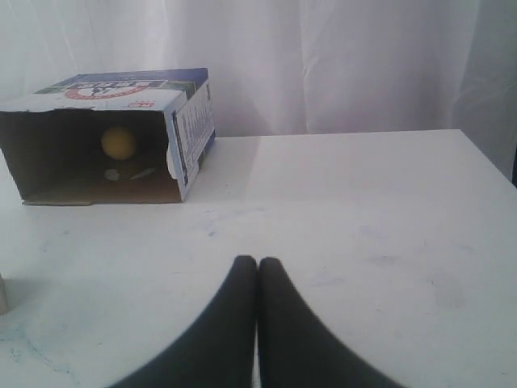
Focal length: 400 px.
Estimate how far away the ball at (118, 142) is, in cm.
66.7
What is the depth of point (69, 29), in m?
0.772
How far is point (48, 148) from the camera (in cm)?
60.8
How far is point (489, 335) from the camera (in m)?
0.327
